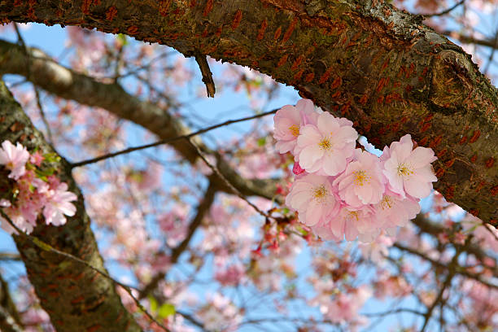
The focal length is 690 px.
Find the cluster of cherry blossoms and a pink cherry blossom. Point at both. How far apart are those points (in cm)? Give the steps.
Cluster of cherry blossoms: at (350, 176), depth ~ 39.9 cm
Pink cherry blossom: at (409, 168), depth ~ 40.7 cm
Offset in the image plane ~ 3.7 cm
Depth offset = 40.7 - 39.9 = 0.8 cm
Total distance = sqrt(offset in the image plane**2 + depth offset**2) = sqrt(3.7**2 + 0.8**2) = 3.8 cm
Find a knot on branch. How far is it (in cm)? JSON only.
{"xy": [451, 80], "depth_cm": 41.1}
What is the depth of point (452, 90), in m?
0.414
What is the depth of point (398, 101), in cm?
41.9
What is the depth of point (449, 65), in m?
0.410
